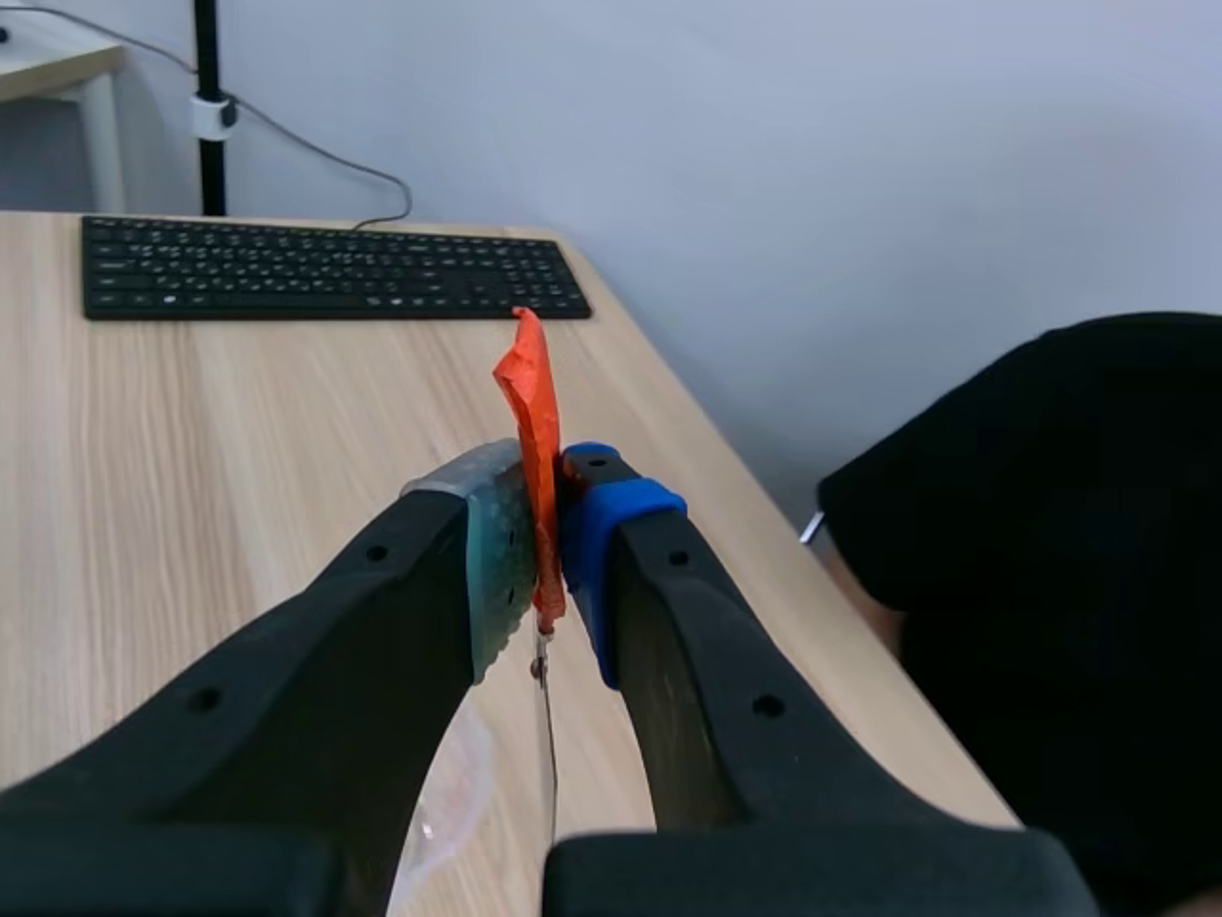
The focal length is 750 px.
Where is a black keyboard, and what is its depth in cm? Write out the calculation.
Location: (146, 268)
Endpoints: (83, 267), (574, 278)
Size in the image = √((574 − 83)² + (278 − 267)²) = 491 px
True size ≈ 41.2 cm
Distance from the camera = focal length × true size ÷ size in the image = 750 × 41.2 ÷ 491 = 62.9 cm
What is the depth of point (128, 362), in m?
0.522
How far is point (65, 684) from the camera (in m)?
0.364
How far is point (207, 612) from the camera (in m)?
0.414
